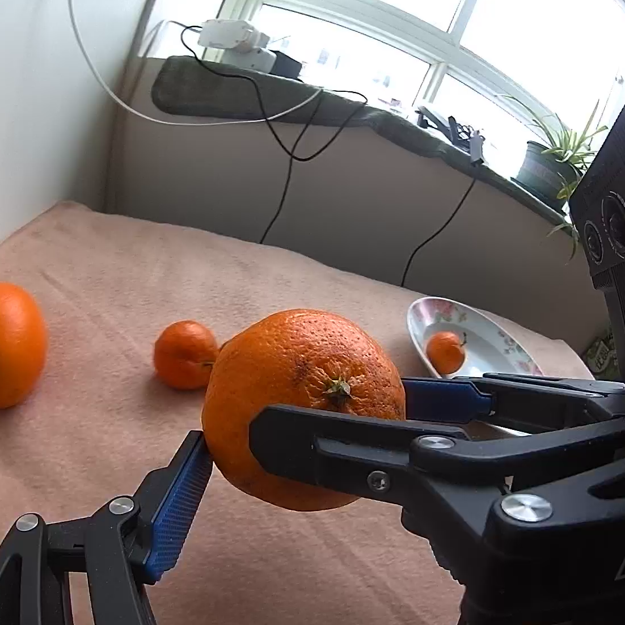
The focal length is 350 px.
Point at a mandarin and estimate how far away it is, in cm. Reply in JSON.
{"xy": [183, 355], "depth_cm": 18.7}
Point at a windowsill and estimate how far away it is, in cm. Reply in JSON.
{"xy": [313, 104], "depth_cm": 38.5}
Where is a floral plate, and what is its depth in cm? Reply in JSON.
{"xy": [483, 331], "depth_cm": 35.3}
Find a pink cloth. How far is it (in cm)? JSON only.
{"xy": [256, 563], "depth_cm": 13.6}
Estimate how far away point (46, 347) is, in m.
0.16
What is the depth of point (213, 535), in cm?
14.0
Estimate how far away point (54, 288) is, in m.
0.22
